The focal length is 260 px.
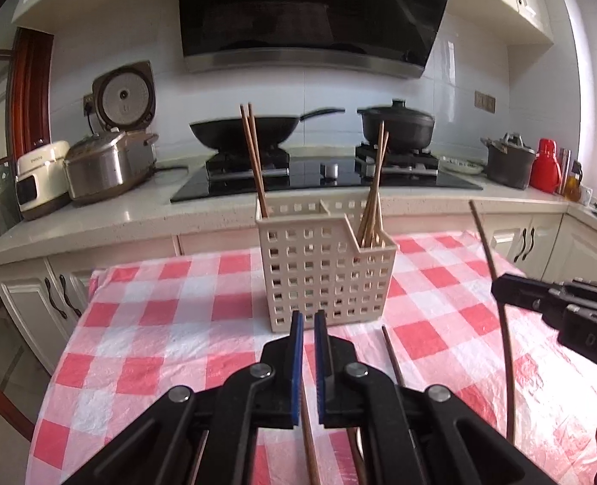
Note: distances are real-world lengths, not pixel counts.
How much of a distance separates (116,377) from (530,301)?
1.299ft

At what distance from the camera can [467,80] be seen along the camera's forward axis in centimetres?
94.8

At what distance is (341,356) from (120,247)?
52.1 centimetres

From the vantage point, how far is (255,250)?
1.633 ft

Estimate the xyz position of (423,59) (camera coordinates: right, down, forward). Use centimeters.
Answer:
(48.3, -73.4, 77.3)

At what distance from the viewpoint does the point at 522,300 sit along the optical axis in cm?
11.7

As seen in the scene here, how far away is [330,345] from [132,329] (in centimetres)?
33.4

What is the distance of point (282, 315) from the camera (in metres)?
0.292

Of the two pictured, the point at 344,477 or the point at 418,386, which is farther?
the point at 418,386

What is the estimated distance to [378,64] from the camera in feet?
2.656

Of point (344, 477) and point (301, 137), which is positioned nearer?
point (344, 477)

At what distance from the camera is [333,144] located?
3.360 ft

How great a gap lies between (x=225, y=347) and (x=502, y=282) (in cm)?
28.5

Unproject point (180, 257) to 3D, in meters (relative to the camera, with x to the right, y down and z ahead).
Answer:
(-0.232, 0.027, 0.483)

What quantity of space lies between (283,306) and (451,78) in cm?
133.1

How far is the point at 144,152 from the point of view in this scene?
690 millimetres

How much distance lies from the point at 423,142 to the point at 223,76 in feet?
2.437

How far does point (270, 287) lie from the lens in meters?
0.272

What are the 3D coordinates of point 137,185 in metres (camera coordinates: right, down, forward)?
(-0.509, -0.183, 0.707)

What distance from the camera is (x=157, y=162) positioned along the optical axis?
0.910m

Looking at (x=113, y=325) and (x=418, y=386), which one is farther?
(x=113, y=325)

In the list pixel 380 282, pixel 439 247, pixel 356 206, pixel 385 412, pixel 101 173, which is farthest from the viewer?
pixel 101 173

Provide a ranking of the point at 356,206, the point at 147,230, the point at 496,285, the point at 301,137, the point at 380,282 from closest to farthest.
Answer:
the point at 496,285, the point at 380,282, the point at 356,206, the point at 147,230, the point at 301,137
